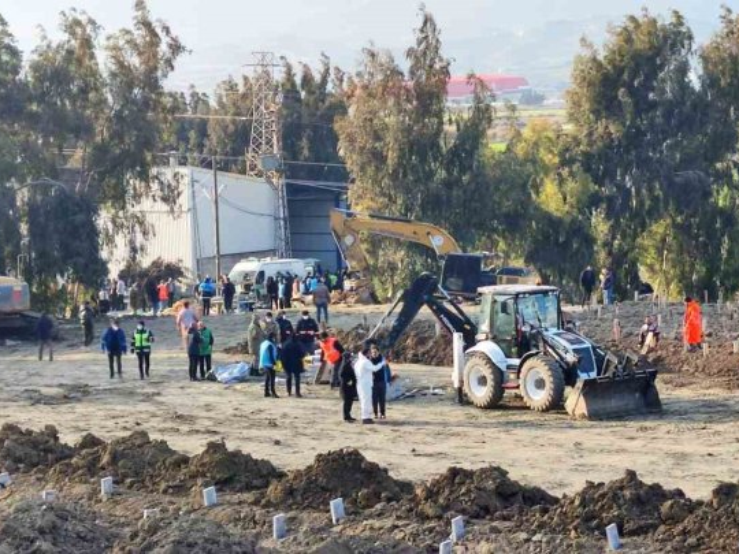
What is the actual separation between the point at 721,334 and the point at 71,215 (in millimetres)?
23773

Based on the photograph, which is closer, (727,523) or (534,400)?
(727,523)

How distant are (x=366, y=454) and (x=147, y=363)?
10242 mm

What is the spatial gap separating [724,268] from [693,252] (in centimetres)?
122

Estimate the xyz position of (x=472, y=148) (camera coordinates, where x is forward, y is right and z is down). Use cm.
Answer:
(5477, 345, -430)

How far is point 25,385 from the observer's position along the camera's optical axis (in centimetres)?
3118

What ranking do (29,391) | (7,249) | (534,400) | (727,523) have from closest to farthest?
(727,523), (534,400), (29,391), (7,249)

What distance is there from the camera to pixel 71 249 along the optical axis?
50.0 m

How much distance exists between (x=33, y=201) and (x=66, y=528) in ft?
112

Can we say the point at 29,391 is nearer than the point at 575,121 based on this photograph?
Yes

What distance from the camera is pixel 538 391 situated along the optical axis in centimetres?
2528

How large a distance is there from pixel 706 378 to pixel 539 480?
33.4 ft

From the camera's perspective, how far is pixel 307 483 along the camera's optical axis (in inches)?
724

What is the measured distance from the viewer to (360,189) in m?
55.5

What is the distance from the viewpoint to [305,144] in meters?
79.2

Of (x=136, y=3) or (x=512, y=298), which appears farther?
(x=136, y=3)

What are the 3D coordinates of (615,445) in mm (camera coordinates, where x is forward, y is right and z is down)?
(22175, 3338, 2290)

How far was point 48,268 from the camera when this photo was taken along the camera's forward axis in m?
50.0

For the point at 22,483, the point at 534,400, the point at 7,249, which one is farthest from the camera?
the point at 7,249

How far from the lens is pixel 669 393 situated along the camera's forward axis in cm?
2770

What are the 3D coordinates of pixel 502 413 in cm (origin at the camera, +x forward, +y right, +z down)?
(2568, 209, 215)

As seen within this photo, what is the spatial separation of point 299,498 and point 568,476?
3.63 m

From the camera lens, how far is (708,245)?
174 ft
